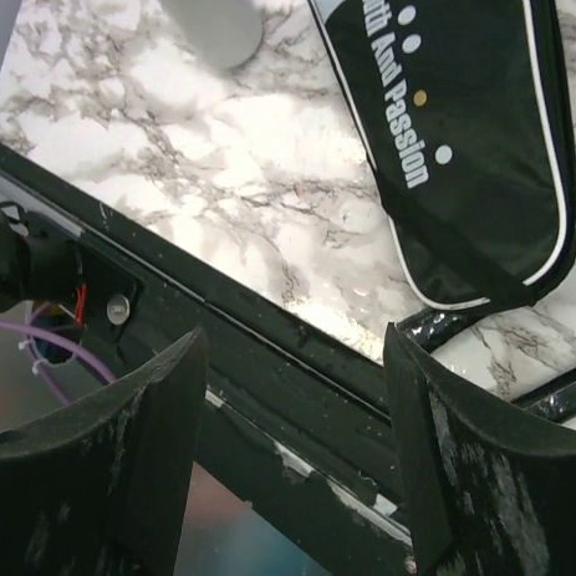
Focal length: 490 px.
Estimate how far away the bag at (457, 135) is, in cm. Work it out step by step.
Actual size ≈ 12.3 cm
Edges: (368, 151), (570, 115)
Size in pixels = √((570 - 368)² + (151 - 115)²) = 205 px
Distance = focal length · actual size / size in pixels = 490 · 12.3 / 205 = 29.4 cm
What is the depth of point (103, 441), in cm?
7.7
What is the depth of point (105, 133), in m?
0.507
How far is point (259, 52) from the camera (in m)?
0.421
